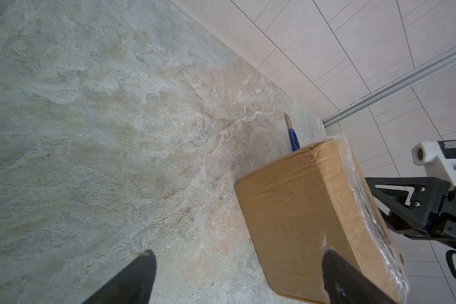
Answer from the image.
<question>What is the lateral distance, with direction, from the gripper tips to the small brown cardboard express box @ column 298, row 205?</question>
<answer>3 inches right.</answer>
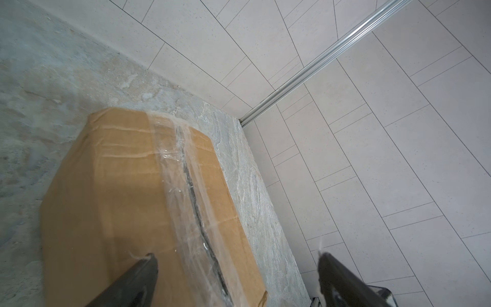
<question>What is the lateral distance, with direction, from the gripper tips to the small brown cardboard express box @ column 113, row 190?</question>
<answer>3 inches left.</answer>
